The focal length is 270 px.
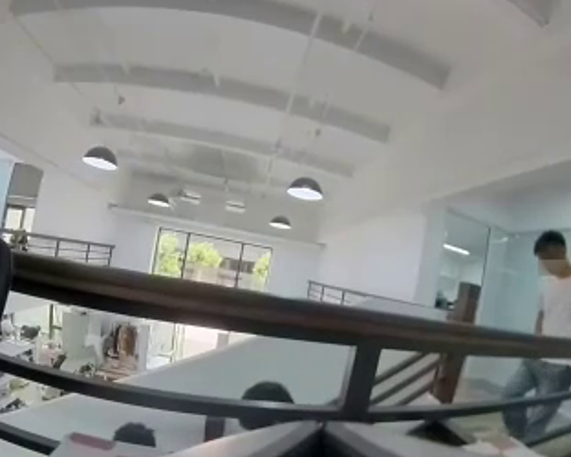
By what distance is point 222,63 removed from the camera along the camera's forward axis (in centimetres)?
346.7

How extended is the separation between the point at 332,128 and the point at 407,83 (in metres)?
1.371

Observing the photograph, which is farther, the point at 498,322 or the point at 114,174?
the point at 114,174

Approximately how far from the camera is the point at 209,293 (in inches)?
18.14

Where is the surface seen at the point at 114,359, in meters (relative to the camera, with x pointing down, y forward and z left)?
(2.728, 5.248, 3.899)

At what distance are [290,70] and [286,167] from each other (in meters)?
2.187

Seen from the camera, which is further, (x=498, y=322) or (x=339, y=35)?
(x=498, y=322)

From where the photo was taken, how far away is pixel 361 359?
487 mm

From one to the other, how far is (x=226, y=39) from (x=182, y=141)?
233.2 centimetres

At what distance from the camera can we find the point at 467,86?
2.632 metres

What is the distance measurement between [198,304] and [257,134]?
470.9cm

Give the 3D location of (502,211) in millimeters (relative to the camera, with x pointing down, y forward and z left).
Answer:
(-358, 3153, -2903)

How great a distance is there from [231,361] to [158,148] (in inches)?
192.05

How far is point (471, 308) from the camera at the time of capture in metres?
2.010

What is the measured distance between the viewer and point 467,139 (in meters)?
2.526

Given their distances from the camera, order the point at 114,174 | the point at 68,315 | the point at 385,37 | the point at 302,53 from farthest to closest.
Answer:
the point at 114,174
the point at 68,315
the point at 302,53
the point at 385,37

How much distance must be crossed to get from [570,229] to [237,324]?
425.9cm

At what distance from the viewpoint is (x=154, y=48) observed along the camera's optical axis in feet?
10.689

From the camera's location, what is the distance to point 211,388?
1.681 metres

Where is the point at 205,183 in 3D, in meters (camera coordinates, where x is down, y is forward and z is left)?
(-0.979, 5.942, 1.689)

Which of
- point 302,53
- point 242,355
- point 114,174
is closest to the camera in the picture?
point 242,355

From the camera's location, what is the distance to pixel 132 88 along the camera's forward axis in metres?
3.848
